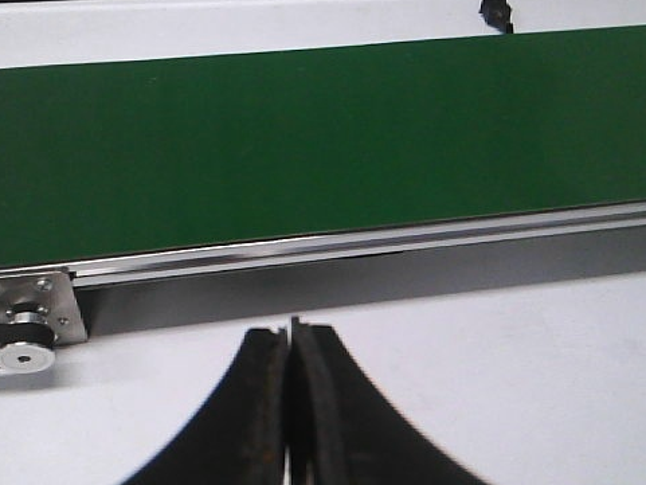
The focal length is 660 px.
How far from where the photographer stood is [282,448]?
0.09m

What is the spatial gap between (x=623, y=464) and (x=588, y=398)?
0.117 ft

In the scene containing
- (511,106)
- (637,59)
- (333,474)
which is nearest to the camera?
(333,474)

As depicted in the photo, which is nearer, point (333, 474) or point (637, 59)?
point (333, 474)

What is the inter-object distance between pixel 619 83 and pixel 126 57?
0.35m

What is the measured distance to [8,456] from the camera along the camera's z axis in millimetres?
320

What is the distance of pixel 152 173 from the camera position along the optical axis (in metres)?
0.35

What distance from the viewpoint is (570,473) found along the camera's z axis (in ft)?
1.12

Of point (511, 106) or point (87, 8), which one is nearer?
point (511, 106)

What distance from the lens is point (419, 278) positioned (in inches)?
16.05

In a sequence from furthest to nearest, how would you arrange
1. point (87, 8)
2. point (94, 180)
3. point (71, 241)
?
point (87, 8) → point (94, 180) → point (71, 241)

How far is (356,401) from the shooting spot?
0.09m

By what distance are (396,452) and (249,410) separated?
0.02 meters

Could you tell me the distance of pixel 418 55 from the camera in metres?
0.42

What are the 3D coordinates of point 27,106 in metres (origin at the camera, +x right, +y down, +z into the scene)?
(-0.169, -0.078, 0.368)

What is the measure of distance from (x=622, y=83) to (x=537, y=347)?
0.573 ft

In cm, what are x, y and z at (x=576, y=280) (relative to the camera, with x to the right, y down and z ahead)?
(15.5, 2.3, 41.6)

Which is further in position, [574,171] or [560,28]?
[560,28]

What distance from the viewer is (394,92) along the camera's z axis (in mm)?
402

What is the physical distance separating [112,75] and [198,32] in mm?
165

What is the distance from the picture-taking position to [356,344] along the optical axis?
1.236 feet

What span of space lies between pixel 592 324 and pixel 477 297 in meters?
0.07

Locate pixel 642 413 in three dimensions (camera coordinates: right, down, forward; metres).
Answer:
(0.169, 0.090, 0.366)
